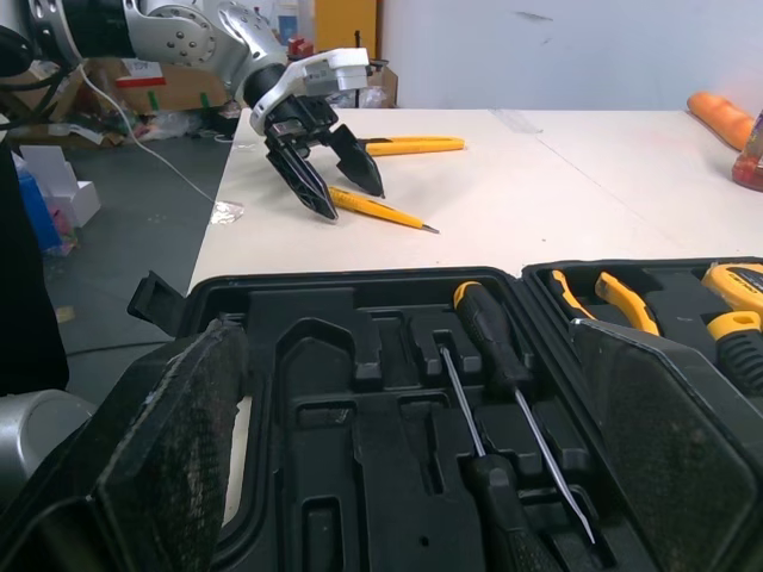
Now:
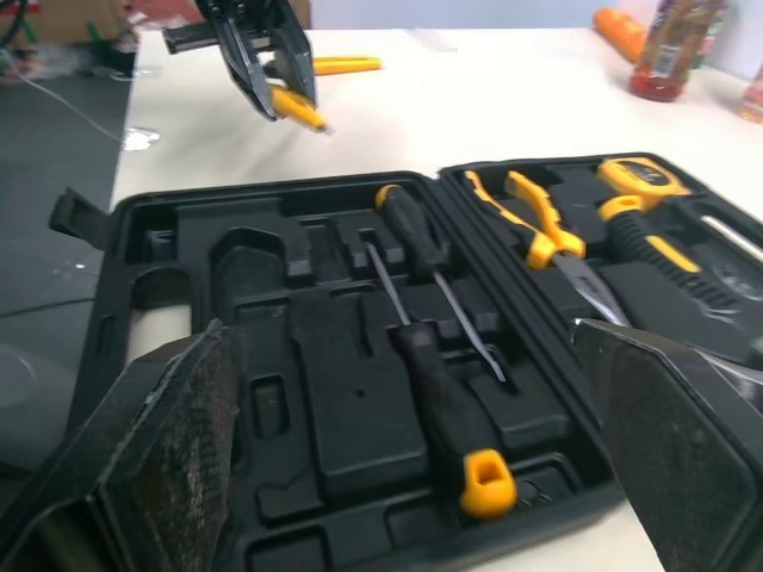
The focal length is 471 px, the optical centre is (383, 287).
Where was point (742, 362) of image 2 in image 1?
out of view
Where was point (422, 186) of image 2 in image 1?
[504, 285]
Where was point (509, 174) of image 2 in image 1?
[601, 276]
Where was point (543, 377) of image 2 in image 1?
[645, 546]
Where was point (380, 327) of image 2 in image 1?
[452, 454]
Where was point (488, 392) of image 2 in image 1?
[576, 559]
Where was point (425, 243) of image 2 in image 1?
[505, 353]
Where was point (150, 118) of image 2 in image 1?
[239, 192]
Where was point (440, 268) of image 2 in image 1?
[521, 385]
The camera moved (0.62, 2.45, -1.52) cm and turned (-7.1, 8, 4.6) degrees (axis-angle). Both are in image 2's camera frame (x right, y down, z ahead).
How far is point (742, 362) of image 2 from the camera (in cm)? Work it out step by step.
Match in image 1: out of view, so can't triangulate
Depth by eye ≈ 21.1 cm
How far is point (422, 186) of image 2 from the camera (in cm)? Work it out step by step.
Match in image 1: (504, 285)
Lens distortion: small
With the camera's turn undone = (504, 285) rotated by (7.1, -8, -4.6) degrees = (434, 220)
Parallax in y = 220 - 186 = 34 px
Pixels from centre = 220 - 287 = -67 px
Depth = (focal length × move down - pixels from centre × move ahead) / parallax = (471 × 2.45 - (-67) × (-1.52)) / 34 = (1153.95 - 101.84) / 34 = 1052.11 / 34 = 30.9 cm
